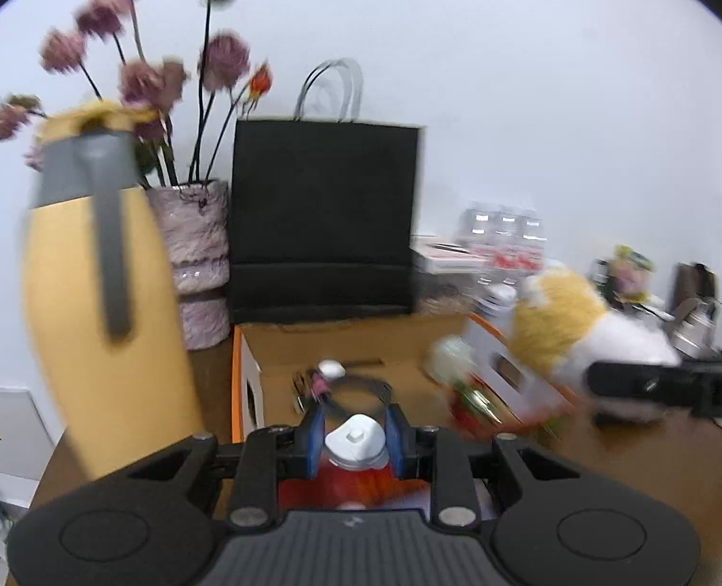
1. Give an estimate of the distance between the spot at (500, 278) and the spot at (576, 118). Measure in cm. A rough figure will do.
Around 41 cm.
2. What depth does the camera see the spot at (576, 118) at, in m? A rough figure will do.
That's 0.59 m.
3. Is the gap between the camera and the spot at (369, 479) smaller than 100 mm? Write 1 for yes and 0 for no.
0
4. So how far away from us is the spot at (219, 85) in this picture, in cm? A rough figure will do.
31 cm from the camera.
